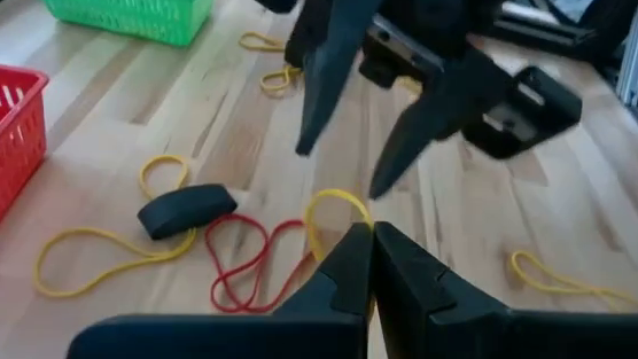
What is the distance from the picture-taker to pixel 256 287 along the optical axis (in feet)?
0.727

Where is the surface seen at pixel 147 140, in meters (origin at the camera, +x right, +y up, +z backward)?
(-0.128, 0.029, -0.284)

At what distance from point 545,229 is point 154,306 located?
292 millimetres

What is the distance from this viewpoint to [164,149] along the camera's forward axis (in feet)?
0.922

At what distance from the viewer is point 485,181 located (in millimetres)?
321

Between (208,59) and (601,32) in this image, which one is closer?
(208,59)

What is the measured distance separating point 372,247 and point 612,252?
31.0 centimetres

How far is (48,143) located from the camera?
0.869 feet

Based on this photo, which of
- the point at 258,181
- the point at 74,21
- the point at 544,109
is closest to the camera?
the point at 544,109

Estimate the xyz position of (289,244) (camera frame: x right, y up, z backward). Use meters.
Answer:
(-0.019, -0.043, -0.245)

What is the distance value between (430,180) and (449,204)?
2.7 cm

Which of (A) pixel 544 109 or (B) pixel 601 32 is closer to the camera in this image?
(A) pixel 544 109

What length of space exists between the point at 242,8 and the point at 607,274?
458 mm

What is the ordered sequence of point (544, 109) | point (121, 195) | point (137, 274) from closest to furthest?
point (544, 109) → point (137, 274) → point (121, 195)

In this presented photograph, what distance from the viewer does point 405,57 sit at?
18.5 cm

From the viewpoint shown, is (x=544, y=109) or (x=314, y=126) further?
(x=544, y=109)

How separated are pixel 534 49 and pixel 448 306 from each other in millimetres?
607

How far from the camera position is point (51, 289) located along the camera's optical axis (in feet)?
0.664

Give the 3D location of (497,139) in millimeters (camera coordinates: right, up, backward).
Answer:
(105, 24, -212)

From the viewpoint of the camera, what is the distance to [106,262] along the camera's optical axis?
0.217 metres

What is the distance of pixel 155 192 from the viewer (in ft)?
0.836

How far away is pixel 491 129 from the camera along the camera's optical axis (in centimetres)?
21.0

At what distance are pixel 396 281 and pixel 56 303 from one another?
0.653ft
